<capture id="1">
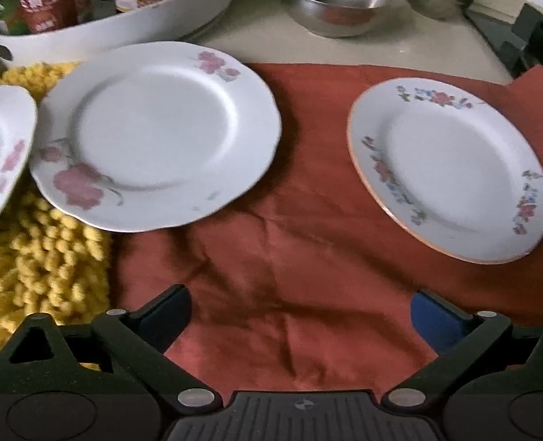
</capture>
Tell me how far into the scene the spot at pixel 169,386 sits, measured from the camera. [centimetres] about 6.7 cm
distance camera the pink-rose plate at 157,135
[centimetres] about 23.1 cm
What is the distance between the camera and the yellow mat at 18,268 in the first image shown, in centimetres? about 17.0 cm
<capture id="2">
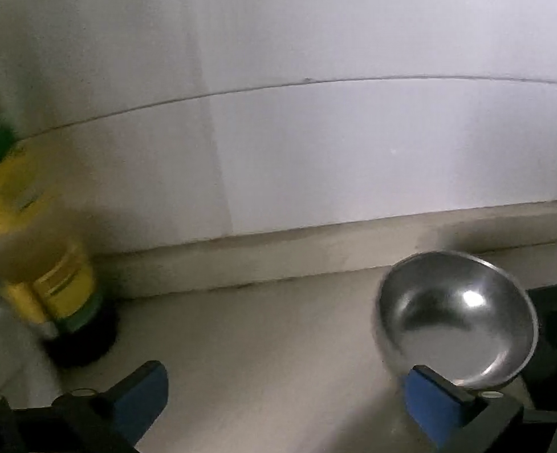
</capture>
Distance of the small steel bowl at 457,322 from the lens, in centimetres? about 27.6 cm
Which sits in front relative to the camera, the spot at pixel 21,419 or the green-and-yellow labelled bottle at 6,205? the spot at pixel 21,419
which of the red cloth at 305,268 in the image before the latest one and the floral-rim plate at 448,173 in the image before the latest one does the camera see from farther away the floral-rim plate
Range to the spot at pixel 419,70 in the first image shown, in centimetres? about 31.5 cm
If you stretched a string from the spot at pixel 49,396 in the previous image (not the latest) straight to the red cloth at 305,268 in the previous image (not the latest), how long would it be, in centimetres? about 15.6 cm
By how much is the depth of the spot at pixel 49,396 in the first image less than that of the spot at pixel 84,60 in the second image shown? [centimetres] 17.9 cm
